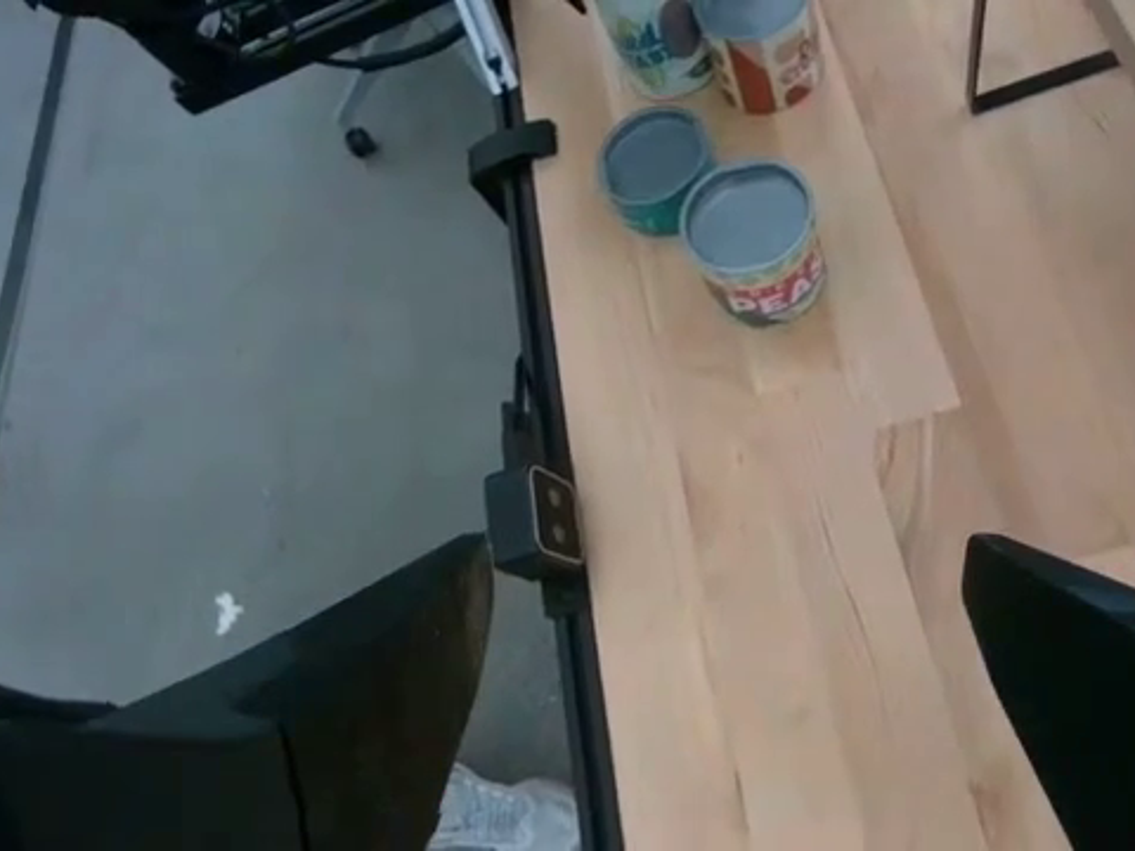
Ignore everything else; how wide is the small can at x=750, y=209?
5.7 cm.
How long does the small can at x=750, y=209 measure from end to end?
8.0 cm.
